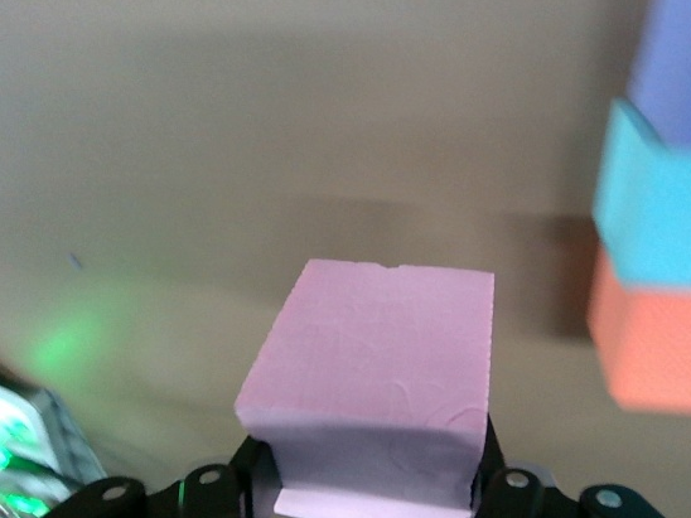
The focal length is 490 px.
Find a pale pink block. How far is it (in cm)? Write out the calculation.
Position in the image: (366, 388)
Edges: (254, 366), (487, 392)
Span in the image = sqrt((487 - 254)^2 + (392 - 366)^2) = 234 px
Real span ≈ 5.9 cm
Distance from the camera = focal length * real span / span in the image = 490 * 5.9 / 234 = 12.4 cm
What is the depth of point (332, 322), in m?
0.138
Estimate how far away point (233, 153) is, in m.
0.257
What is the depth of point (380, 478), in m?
0.127
